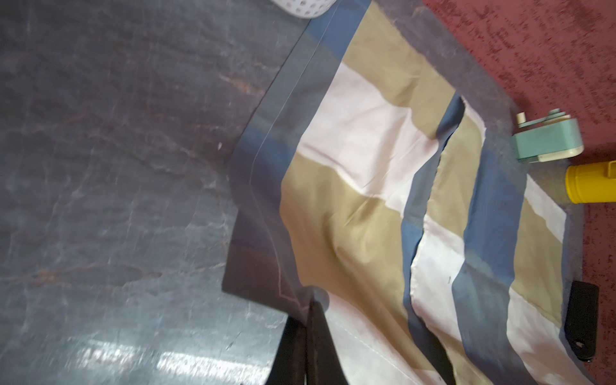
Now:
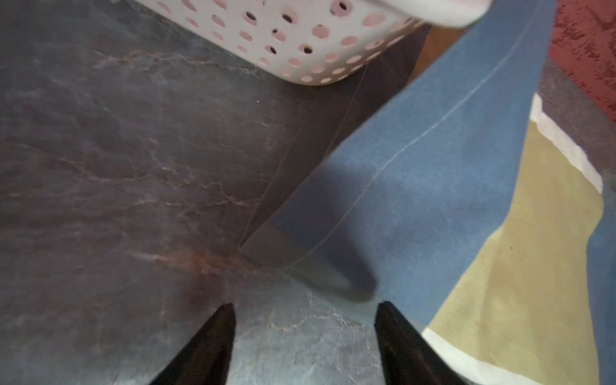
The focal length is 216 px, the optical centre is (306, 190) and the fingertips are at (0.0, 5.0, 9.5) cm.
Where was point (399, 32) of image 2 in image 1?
out of view
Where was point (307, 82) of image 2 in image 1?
[302, 15]
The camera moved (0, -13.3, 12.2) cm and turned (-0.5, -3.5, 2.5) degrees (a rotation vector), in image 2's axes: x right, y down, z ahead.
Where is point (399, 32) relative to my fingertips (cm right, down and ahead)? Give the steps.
Match in image 1: out of view, so can't triangulate
Depth ≈ 7.7 cm
Right of the camera ≈ 3.3 cm
Down from the camera ≈ -5.3 cm
Offset = (right, down, depth) - fingertips = (3.3, -5.3, 7.7) - (0.0, 5.0, 9.5) = (3.3, -10.3, -1.8) cm
Between the fingers? no
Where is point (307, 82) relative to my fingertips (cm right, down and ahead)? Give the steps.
Match in image 1: (302, 15)
Lens distortion: small, but non-square pixels can throw off triangulation
Depth ≈ 12.0 cm
Right of the camera ≈ 0.1 cm
Down from the camera ≈ -5.6 cm
Offset = (right, down, depth) - fingertips = (0.1, -5.6, 12.0) - (0.0, 5.0, 9.5) = (0.1, -10.6, 2.5) cm
Between the fingers? no
